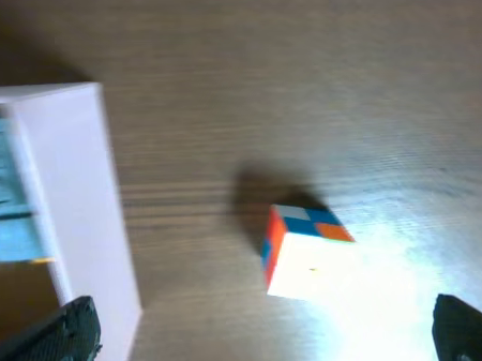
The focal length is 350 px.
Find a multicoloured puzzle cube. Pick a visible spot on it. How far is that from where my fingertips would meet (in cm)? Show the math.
Where the fingertips would meet: pixel (256, 316), depth ≈ 9.5 cm
Multicoloured puzzle cube: pixel (309, 247), depth ≈ 22.8 cm
Forward = object depth − fingertip depth = 22.8 − 9.5 = 13.3 cm
Right of the fingertips ≈ 3.4 cm
Down from the fingertips ≈ 0.4 cm
Distance = √(forward² + right² + down²) = √(13.3² + 3.4² + 0.4²) = 13.7 cm
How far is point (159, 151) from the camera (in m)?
0.25
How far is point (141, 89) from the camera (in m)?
0.23
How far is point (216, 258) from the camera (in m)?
0.28
